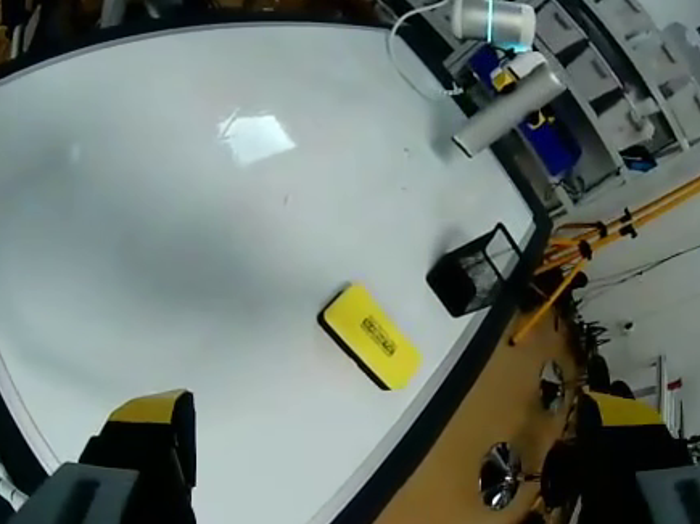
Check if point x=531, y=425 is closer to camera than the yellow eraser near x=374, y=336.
No.
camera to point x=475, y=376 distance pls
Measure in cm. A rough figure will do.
42 cm.
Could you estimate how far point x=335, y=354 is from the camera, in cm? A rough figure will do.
32 cm.
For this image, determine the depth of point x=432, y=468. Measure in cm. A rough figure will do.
120 cm.
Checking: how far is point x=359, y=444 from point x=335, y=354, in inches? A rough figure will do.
4 in.
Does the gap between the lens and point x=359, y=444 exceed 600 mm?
No.
